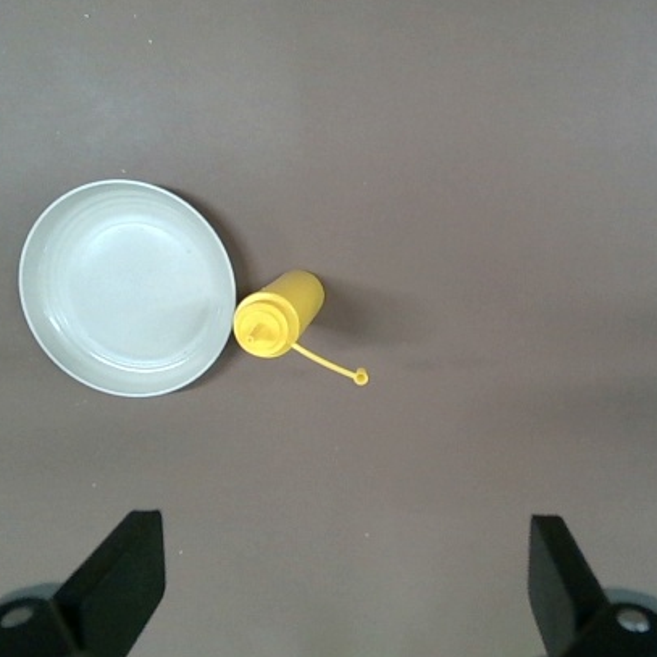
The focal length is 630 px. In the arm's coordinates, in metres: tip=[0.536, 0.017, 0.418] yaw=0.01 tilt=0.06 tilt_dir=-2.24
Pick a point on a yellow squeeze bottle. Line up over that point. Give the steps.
Yellow squeeze bottle: at (272, 315)
Going straight down, the gripper lands at: (393, 293)
Gap right in the picture ≈ -0.080 m
Gap up in the picture ≈ 0.008 m, ignoring height (the point only appears below the landing spot because of the viewpoint)
Picture right, in the arm's axes = (cos(yaw), sin(yaw)) = (cos(0.01), sin(0.01)) = (1.000, 0.010)
Picture up, in the arm's axes = (-sin(yaw), cos(yaw)) = (-0.010, 1.000)
Move = gap right × picture right + gap up × picture up = -0.080 × (1.000, 0.010) + 0.008 × (-0.010, 1.000) = (-0.080, 0.007) m
Target = tip + move = (0.536, 0.017) + (-0.080, 0.007) = (0.456, 0.024) m
Length of the move = √((-0.080)² + 0.007²) = 0.080 m
Lined up to begin with (within 0.02 m)? 0.080 ≥ 0.02, so no
